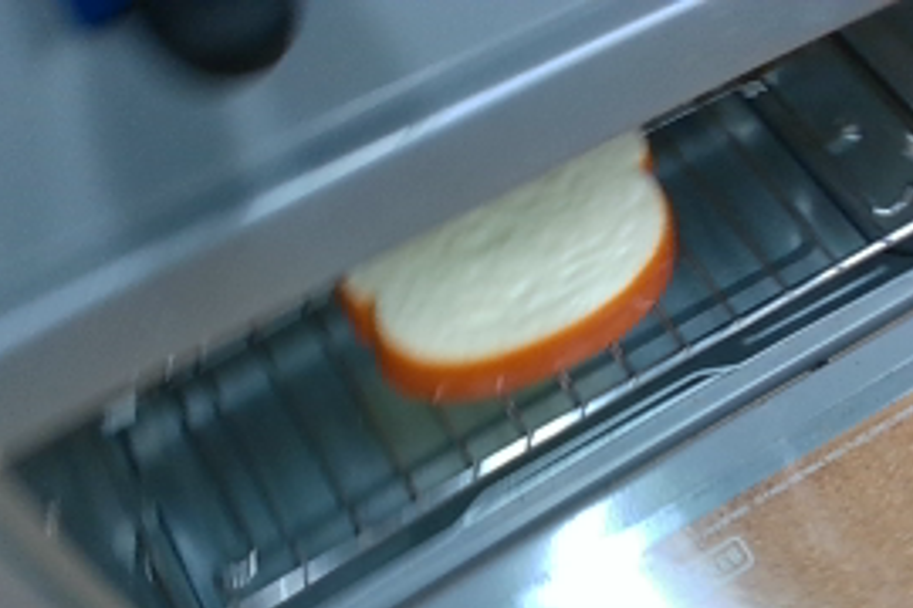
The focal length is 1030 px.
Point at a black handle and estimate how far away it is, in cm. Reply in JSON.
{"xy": [228, 38], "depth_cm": 13.3}
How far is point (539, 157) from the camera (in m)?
0.218
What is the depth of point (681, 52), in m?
0.218
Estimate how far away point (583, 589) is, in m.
0.344
